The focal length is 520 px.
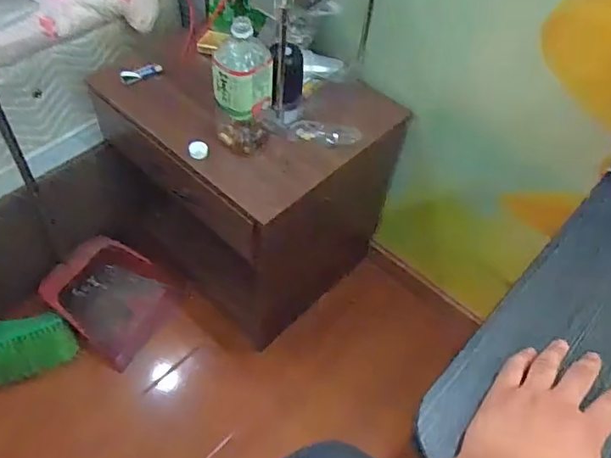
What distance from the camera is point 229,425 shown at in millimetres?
1104

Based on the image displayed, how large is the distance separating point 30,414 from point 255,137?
2.678 ft

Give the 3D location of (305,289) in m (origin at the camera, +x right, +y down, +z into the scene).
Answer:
(-0.001, 0.132, 1.119)

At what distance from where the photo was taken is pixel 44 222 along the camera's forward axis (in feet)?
3.815

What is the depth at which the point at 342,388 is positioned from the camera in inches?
43.26

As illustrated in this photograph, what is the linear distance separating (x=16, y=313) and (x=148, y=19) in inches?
29.96

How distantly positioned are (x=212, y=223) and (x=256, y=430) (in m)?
0.471

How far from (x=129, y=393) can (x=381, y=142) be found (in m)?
0.829

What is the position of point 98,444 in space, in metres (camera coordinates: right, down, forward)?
(-0.495, 0.515, 1.200)

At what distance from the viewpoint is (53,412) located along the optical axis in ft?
3.792

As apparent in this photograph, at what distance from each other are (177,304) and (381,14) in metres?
0.787

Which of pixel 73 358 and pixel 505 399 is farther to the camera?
pixel 73 358

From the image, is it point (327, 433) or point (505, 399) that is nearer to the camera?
point (505, 399)

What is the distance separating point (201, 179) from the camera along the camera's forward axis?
0.850 meters

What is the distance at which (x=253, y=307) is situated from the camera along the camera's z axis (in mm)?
1039

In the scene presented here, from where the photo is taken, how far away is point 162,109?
3.268ft

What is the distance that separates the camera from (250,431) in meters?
1.095

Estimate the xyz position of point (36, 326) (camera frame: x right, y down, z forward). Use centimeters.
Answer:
(-57.1, 20.9, 107.4)

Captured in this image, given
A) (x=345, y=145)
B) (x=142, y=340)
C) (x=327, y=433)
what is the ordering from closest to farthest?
(x=345, y=145), (x=327, y=433), (x=142, y=340)

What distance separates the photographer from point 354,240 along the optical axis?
1.174 meters

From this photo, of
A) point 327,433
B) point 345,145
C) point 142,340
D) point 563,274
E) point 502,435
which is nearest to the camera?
point 502,435

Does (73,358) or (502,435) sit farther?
(73,358)

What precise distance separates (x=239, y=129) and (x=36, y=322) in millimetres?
621
